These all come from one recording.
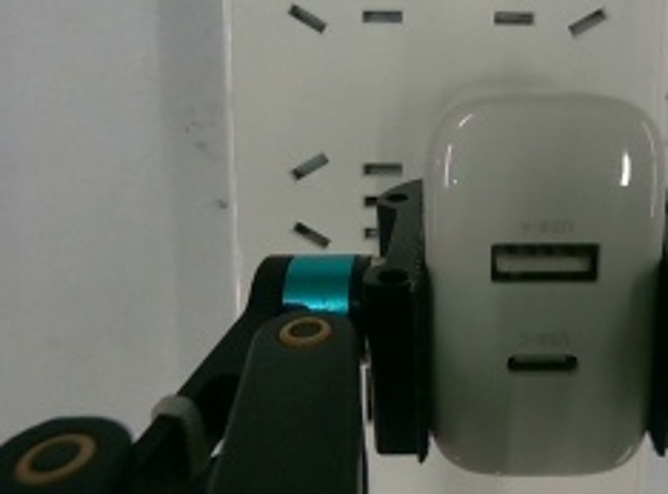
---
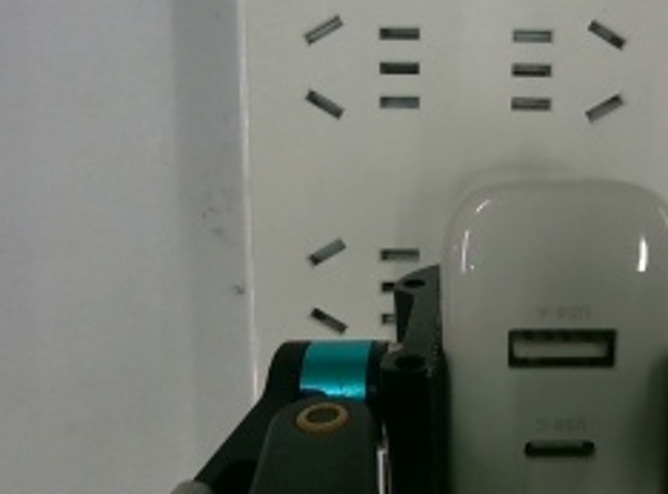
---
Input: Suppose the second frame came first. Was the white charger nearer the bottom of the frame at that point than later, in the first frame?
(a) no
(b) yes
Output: (b) yes
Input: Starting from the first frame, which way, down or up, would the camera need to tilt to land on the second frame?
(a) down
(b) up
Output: (b) up
